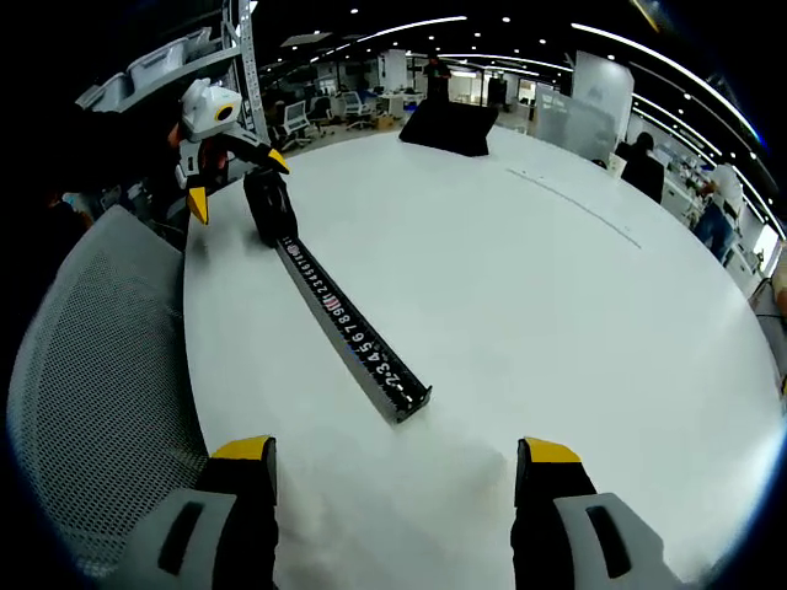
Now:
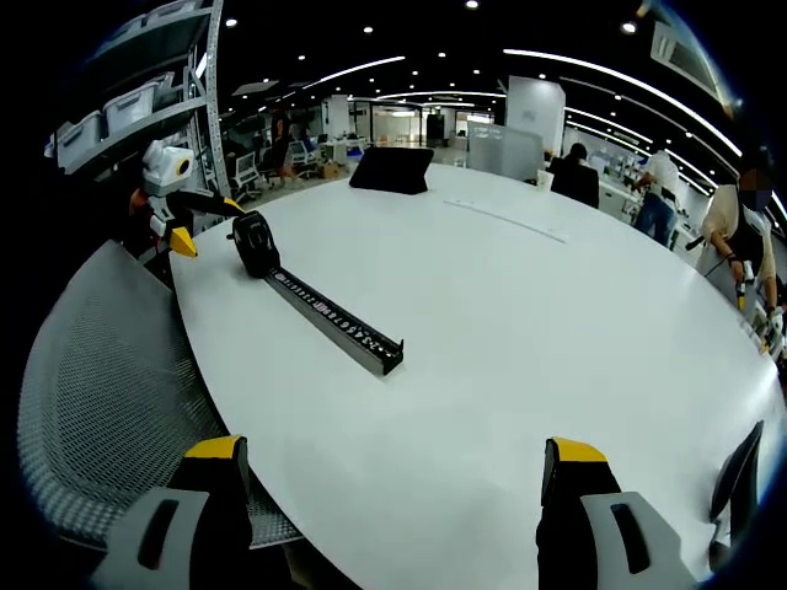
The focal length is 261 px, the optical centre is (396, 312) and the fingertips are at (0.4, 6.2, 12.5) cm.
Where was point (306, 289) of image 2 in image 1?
[319, 272]
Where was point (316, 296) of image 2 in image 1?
[329, 285]
